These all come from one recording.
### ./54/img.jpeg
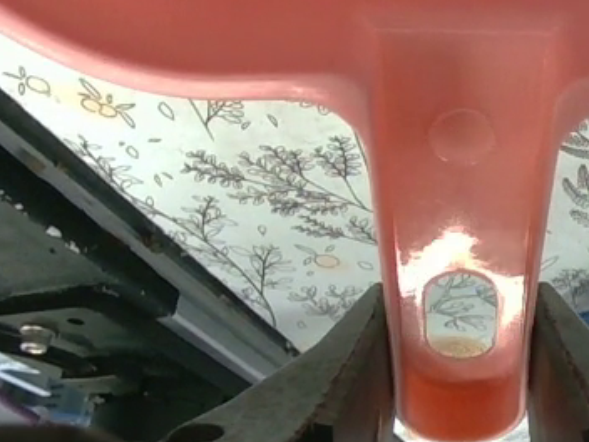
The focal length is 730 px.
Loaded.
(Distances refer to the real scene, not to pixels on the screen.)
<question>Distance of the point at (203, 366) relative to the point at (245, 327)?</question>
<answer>~28 millimeters</answer>
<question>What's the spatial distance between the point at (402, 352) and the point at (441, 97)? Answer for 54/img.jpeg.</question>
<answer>~53 millimeters</answer>
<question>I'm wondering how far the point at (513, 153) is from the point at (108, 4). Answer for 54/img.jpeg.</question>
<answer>~57 millimeters</answer>
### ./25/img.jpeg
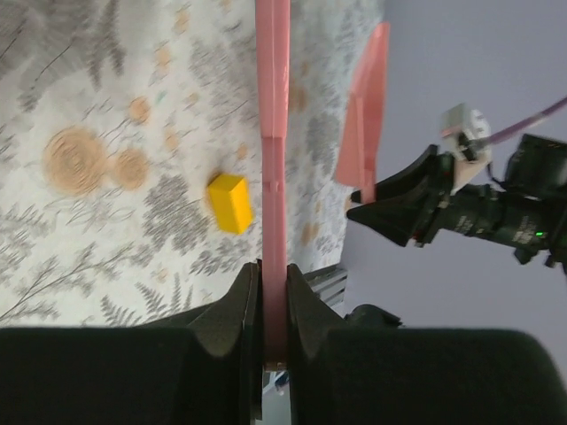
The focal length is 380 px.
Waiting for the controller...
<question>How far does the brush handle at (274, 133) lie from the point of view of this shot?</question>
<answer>~121 millimeters</answer>
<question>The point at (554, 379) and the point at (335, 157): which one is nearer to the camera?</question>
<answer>The point at (554, 379)</answer>
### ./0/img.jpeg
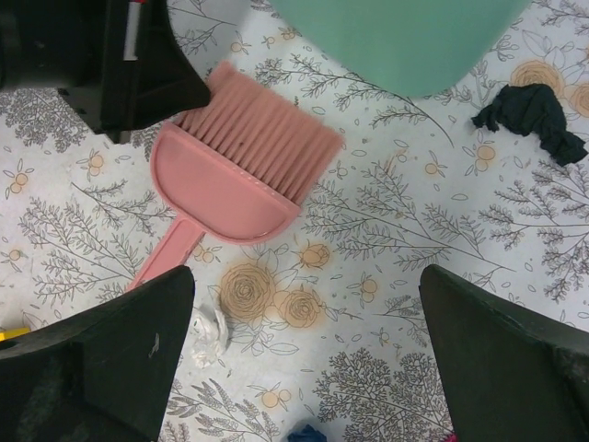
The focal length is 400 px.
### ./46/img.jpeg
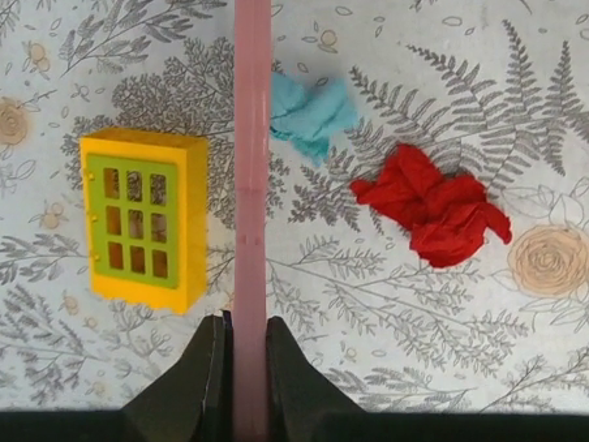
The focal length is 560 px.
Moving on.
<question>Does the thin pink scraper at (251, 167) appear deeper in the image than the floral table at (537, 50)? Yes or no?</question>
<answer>No</answer>
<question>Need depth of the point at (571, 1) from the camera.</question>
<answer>~258 millimeters</answer>
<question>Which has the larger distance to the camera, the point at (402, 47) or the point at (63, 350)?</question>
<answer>The point at (63, 350)</answer>
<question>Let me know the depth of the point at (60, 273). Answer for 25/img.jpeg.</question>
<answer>~220 millimeters</answer>
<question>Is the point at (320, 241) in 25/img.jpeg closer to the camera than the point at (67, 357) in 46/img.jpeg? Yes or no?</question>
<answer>No</answer>
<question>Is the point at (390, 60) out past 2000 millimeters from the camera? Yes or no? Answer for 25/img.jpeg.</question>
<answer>No</answer>
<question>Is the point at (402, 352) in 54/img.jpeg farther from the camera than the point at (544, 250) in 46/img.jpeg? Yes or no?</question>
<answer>No</answer>
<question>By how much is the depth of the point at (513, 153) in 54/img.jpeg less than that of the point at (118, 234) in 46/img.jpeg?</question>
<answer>217 millimeters</answer>
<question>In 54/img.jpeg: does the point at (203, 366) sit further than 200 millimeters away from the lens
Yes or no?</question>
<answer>Yes</answer>
